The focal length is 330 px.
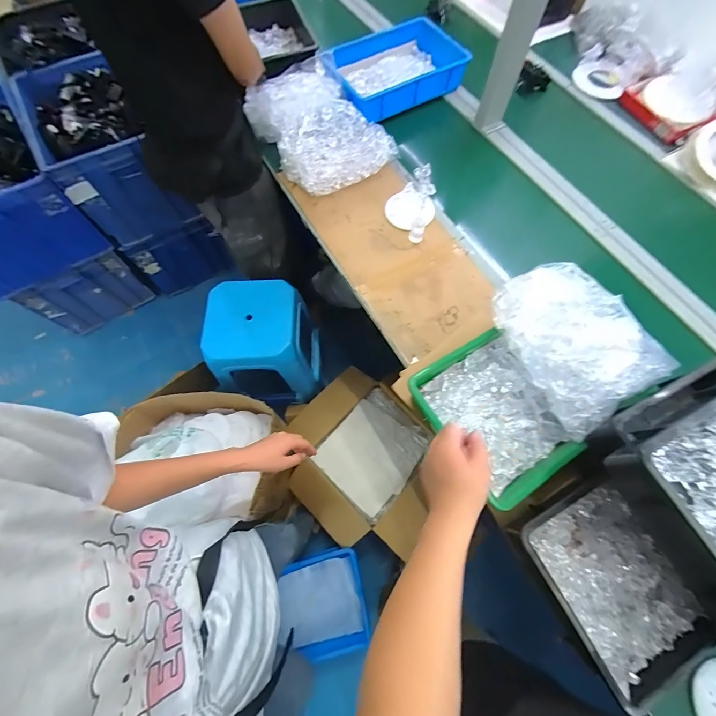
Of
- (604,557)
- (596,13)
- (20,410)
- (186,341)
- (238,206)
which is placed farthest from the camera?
(186,341)

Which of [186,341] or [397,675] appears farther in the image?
[186,341]

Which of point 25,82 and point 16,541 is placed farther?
point 25,82

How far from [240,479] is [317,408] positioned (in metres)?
0.356

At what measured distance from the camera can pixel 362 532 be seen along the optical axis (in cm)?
108.2

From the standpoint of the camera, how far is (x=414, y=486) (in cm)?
110.4

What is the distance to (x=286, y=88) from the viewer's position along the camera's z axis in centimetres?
95.2

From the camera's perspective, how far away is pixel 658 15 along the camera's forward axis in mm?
1043

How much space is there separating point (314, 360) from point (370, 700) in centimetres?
116.4

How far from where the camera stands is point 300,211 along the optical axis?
930mm

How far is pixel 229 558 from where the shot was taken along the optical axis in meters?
0.457

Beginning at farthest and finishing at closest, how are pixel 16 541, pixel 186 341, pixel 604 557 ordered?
1. pixel 186 341
2. pixel 604 557
3. pixel 16 541

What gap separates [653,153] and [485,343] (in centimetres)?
97.8

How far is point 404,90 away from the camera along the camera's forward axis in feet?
3.284

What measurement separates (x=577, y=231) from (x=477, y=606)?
5.063 feet

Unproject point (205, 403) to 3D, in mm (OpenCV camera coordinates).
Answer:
(-535, 159, 1167)

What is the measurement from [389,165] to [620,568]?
3.445ft

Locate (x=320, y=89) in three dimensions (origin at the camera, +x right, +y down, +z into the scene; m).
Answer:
(-0.105, -0.756, 0.935)

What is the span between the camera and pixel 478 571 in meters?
1.363

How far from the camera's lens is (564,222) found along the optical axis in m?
1.371

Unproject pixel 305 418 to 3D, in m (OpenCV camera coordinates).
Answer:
(-0.196, 0.228, 1.244)

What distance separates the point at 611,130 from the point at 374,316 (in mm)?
1070
